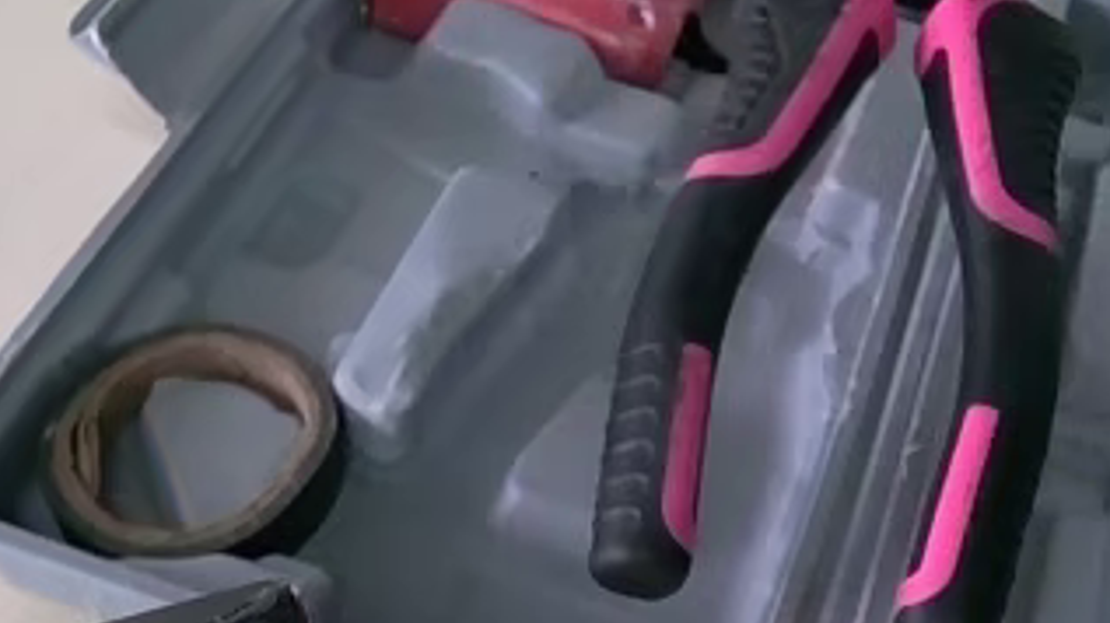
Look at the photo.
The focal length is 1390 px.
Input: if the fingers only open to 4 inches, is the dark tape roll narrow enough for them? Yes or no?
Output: Yes.
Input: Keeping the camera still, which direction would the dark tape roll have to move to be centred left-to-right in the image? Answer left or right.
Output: Right.
